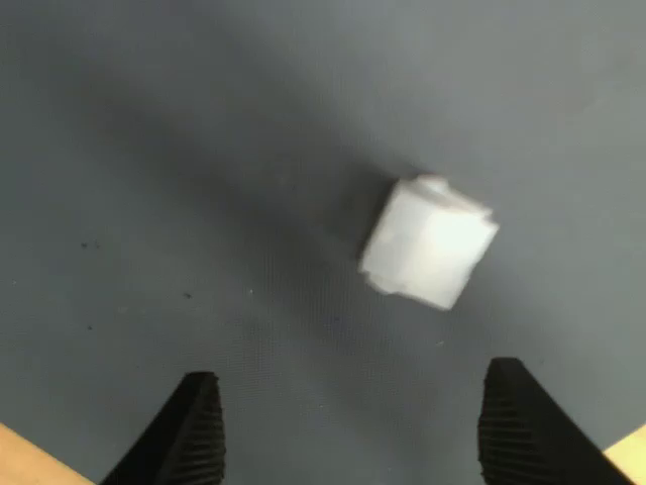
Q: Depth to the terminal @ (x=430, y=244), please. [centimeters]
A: around 14.6 cm
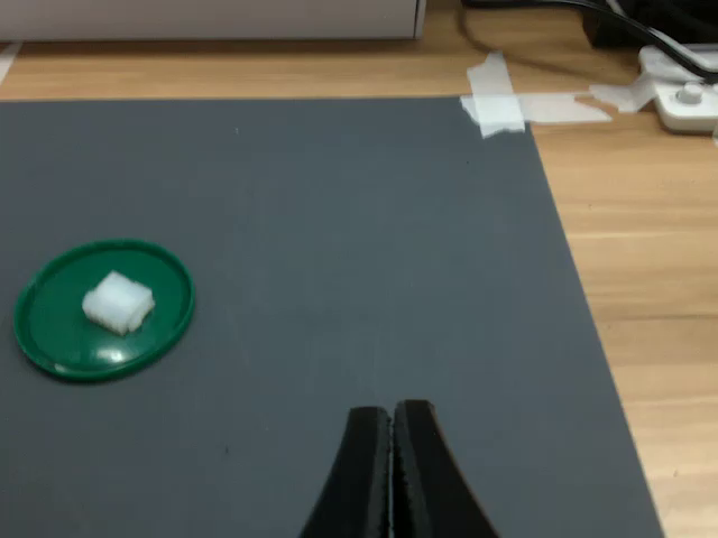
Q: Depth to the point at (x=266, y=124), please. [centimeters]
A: around 44.9 cm
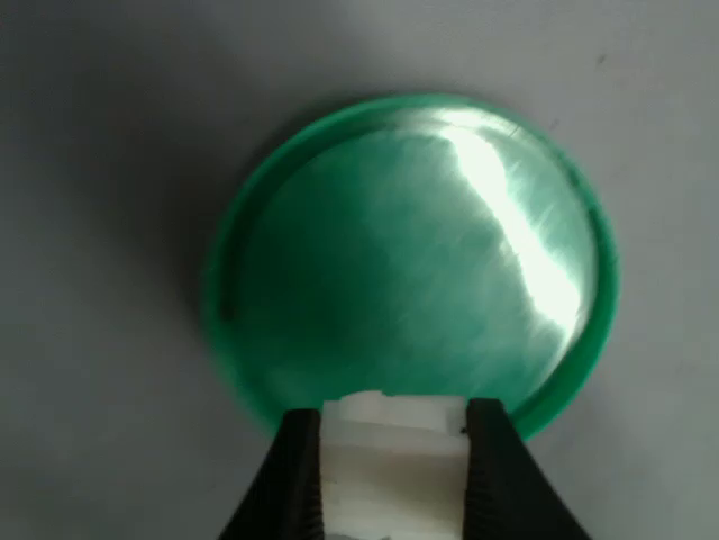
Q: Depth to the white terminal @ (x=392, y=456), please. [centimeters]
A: around 10.6 cm
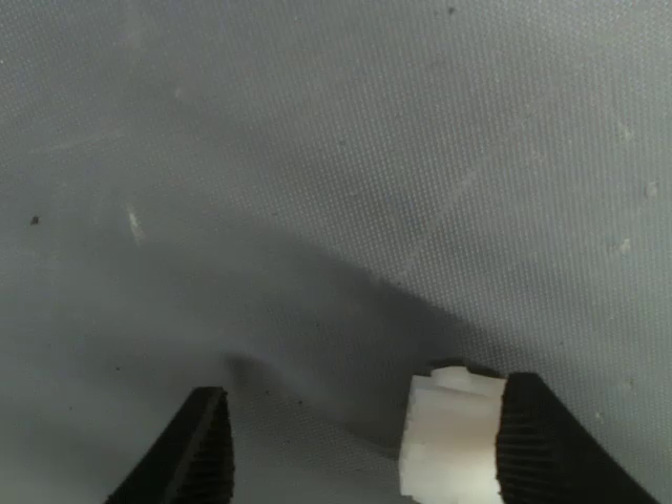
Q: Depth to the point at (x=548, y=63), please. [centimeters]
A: around 10.1 cm
